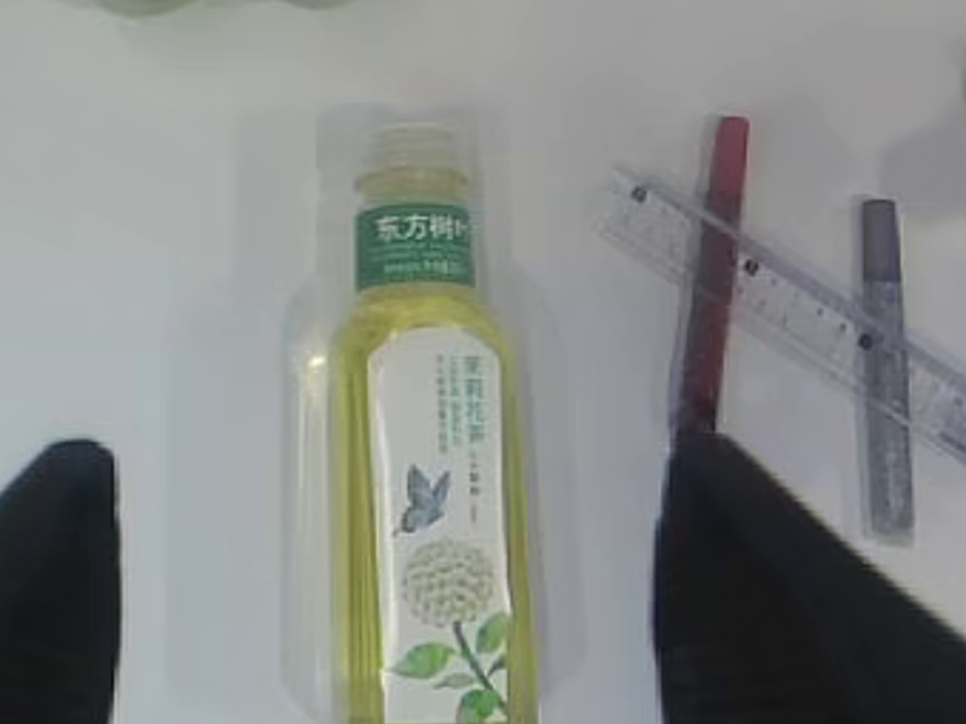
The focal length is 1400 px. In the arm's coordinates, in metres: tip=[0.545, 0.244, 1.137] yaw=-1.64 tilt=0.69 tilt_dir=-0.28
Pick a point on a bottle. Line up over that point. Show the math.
Bottle: pixel (434, 611)
Going straight down, the gripper lands at: (177, 585)
Gap right in the image ≈ 0.075 m
Gap up in the image ≈ -0.007 m
Image right, in the arm's axes = (cos(yaw), sin(yaw)) = (cos(-1.64), sin(-1.64)) = (-0.069, -0.998)
Image up, in the arm's axes = (-sin(yaw), cos(yaw)) = (0.998, -0.069)
Move = gap right · image right + gap up · image up = 0.075 · (-0.069, -0.998) + (-0.007) · (0.998, -0.069) = (-0.012, -0.074) m
New position = tip + move = (0.545, 0.244) + (-0.012, -0.074) = (0.533, 0.170) m
Distance to move = √((-0.012)² + (-0.074)²) = 0.075 m
Lined up before moving (within 0.02 m)? 0.075 ≥ 0.02, so no
